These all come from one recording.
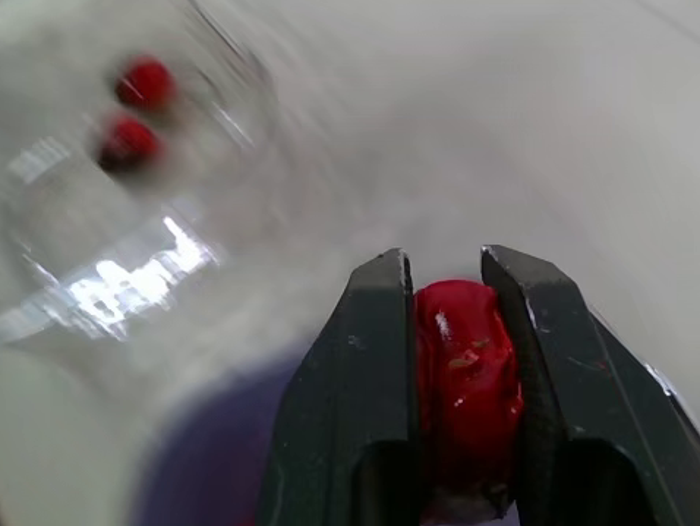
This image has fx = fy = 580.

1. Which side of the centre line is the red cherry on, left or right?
Left
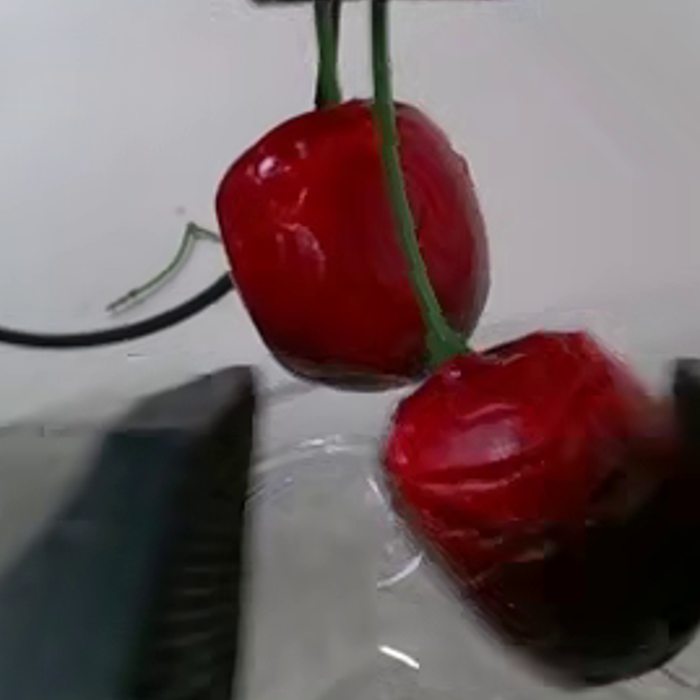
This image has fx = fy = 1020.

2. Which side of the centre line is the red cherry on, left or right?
Right
